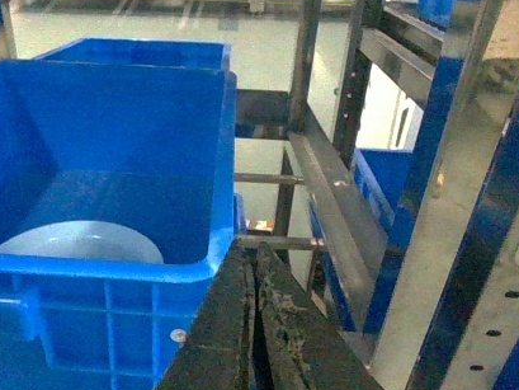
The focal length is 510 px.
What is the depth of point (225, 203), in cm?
34.3
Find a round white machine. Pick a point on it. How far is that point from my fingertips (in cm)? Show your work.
Where the fingertips would meet: at (245, 258), depth ≈ 10.1 cm
Round white machine: at (86, 239), depth ≈ 56.5 cm
Ahead = object depth - fingertip depth = 56.5 - 10.1 = 46.4 cm
Right of the fingertips ≈ -13.5 cm
Down from the fingertips ≈ 8.4 cm
Total distance = √(ahead² + right² + down²) = √(46.4² + (-13.5)² + 8.4²) = 49.0 cm
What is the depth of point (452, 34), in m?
0.325
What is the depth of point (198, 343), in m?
0.071
